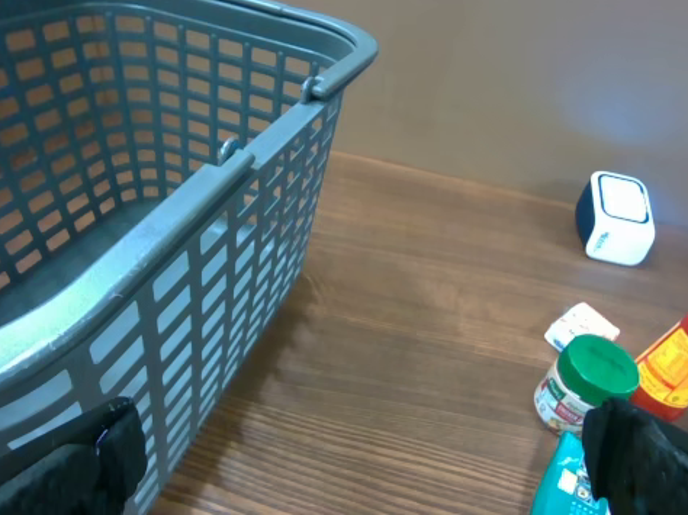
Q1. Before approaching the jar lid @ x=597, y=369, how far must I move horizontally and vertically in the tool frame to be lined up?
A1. 20.1 centimetres right and 20.2 centimetres down

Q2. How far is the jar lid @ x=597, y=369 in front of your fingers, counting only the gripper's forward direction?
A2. approximately 26.0 centimetres

